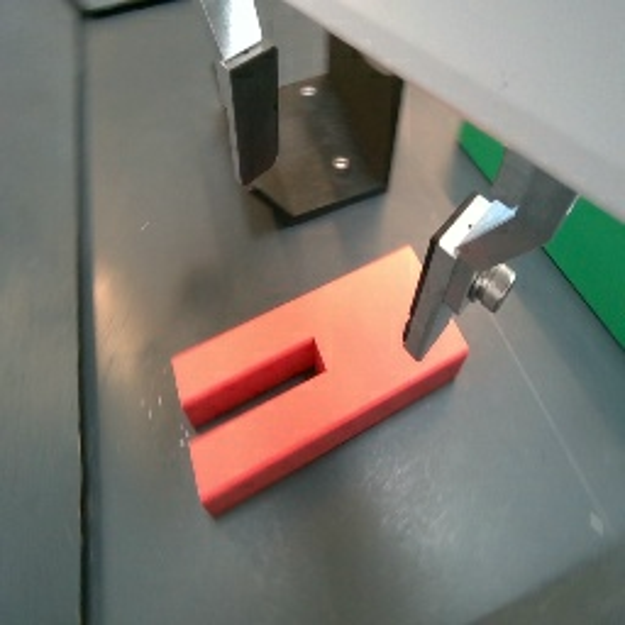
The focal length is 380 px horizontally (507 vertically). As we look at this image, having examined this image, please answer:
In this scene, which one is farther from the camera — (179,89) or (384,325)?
(179,89)

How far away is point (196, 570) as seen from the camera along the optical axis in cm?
18.5

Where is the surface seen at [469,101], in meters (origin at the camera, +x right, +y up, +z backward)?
(0.029, 0.028, -0.067)

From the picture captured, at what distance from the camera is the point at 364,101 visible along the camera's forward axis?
28.0 centimetres

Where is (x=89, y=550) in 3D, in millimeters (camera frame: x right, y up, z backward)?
(-108, -88, -189)

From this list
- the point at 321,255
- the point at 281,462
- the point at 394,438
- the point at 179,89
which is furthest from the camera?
the point at 179,89

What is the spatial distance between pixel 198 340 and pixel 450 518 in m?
0.162

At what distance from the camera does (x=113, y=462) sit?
208 millimetres

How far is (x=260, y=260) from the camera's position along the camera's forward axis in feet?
0.874

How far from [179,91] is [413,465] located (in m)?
0.315

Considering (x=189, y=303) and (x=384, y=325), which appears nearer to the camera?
(x=384, y=325)

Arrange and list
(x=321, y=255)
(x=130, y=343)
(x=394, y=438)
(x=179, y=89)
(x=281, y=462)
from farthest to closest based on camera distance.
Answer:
(x=179, y=89) > (x=321, y=255) > (x=130, y=343) > (x=394, y=438) > (x=281, y=462)

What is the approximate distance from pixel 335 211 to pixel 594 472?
19.7cm

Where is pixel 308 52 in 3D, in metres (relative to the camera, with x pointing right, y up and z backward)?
(0.004, 0.195, -0.377)

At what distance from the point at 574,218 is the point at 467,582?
178 millimetres

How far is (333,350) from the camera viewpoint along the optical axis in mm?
208

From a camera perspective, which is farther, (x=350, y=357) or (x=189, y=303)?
(x=189, y=303)

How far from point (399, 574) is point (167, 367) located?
15.5 centimetres

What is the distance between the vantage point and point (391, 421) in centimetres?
21.5

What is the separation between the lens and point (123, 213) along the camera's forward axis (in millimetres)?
288

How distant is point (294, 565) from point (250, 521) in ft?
0.090

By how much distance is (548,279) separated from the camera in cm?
25.5

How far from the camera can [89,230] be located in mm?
281
